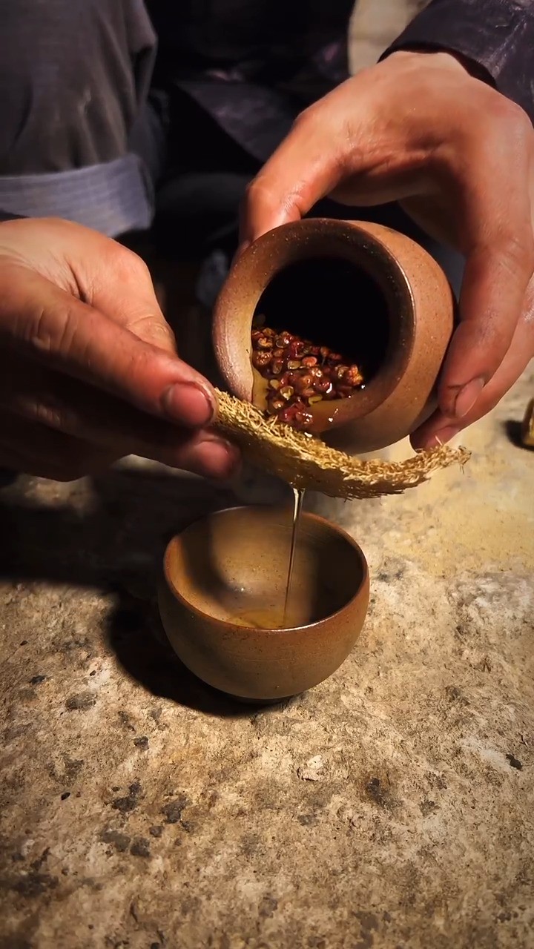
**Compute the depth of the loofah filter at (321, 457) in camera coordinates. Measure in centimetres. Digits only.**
39.9

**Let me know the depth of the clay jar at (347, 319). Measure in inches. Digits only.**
17.5

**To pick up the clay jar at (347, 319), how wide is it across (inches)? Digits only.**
3.5

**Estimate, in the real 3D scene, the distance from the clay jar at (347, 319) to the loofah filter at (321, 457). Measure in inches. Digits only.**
2.9

